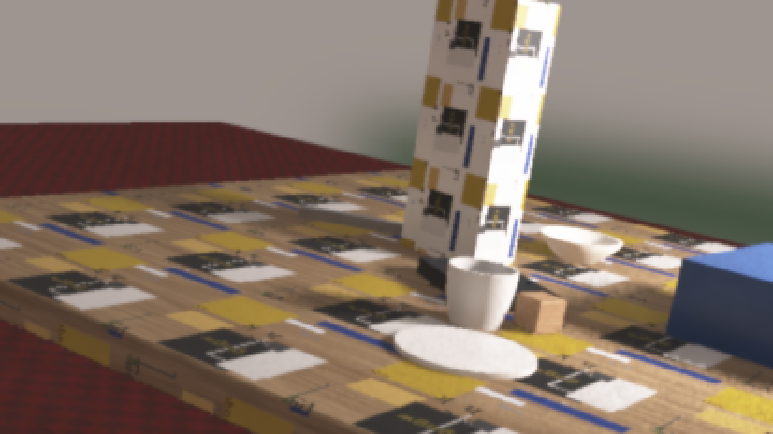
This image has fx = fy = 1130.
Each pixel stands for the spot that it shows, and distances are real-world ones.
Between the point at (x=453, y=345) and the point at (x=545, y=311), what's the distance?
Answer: Approx. 10.4cm.
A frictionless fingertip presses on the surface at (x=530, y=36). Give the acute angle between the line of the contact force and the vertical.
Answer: Approx. 90 degrees.
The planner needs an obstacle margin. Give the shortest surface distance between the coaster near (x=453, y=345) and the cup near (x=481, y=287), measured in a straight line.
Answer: Approx. 1.6cm.
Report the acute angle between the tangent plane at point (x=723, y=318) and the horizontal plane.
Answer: Approx. 90 degrees.
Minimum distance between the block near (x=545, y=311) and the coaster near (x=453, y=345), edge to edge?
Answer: Approx. 4.5cm.
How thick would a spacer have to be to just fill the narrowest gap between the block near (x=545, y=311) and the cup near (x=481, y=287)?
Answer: Approx. 0.7cm.
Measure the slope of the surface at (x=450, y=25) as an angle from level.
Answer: Approx. 90 degrees.
